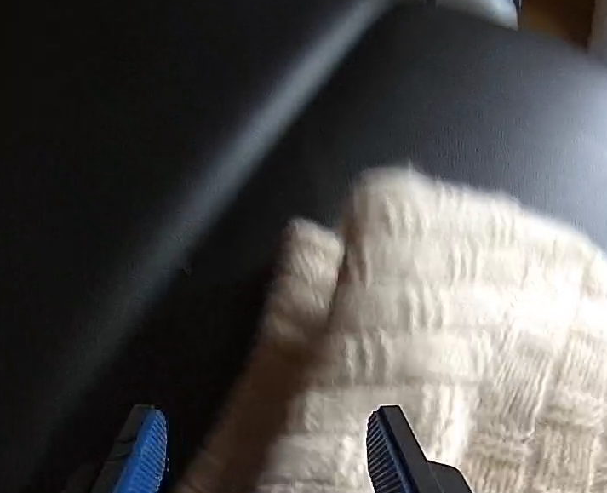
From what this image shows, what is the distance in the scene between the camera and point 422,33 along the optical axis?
0.389m

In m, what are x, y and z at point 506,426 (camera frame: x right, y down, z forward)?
(0.073, 0.063, 0.169)

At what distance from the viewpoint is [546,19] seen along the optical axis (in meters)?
0.697

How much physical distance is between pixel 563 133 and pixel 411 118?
11.0 centimetres

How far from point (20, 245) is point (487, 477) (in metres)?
0.283

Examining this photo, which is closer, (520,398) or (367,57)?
(520,398)

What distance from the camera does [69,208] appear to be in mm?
304

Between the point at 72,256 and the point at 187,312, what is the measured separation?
0.082 metres

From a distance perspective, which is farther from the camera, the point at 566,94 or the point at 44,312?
the point at 566,94

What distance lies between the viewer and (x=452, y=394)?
0.167 metres

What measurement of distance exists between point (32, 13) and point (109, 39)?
13.7cm

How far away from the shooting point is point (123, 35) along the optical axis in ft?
1.336

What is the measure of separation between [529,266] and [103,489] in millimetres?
178

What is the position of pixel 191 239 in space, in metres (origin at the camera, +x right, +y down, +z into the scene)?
(-0.062, -0.004, 0.288)

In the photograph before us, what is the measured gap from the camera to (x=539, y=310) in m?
0.190

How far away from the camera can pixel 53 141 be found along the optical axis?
0.338 m

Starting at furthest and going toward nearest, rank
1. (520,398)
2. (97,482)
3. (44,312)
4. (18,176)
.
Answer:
1. (18,176)
2. (44,312)
3. (520,398)
4. (97,482)

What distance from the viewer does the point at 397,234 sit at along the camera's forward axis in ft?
0.642

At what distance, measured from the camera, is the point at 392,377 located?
16.8 cm

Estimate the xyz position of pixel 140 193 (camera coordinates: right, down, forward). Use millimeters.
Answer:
(-99, -33, 307)

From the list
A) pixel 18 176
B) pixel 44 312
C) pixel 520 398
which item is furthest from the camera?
pixel 18 176

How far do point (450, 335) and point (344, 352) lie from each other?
0.039 meters

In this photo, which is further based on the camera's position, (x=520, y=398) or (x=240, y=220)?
(x=240, y=220)
